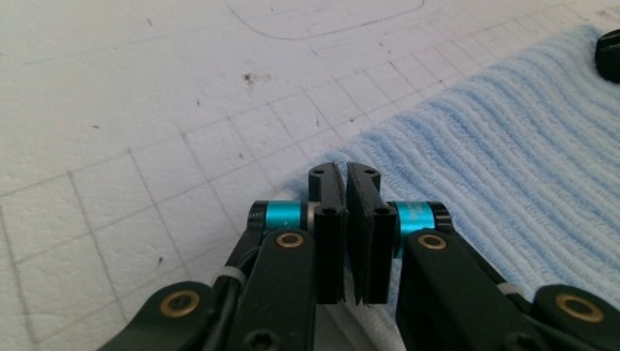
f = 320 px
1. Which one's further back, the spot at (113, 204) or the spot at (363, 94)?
the spot at (363, 94)
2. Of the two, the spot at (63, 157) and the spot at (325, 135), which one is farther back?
the spot at (325, 135)
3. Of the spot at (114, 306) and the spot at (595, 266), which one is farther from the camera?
the spot at (595, 266)
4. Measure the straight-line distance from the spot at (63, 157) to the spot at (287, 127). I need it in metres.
around 0.083 m
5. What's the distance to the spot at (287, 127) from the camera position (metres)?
around 0.139 m
